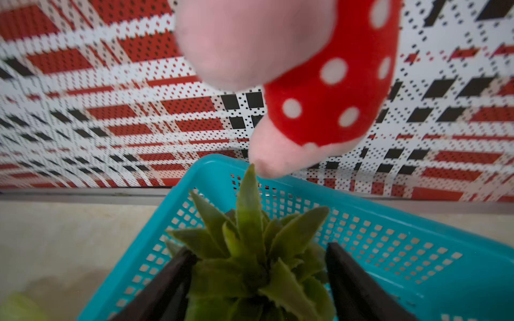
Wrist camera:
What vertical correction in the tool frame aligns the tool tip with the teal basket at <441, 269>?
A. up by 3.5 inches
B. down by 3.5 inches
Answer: B
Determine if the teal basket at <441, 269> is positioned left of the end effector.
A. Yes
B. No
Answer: B
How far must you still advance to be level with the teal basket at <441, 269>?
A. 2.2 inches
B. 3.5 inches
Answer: A
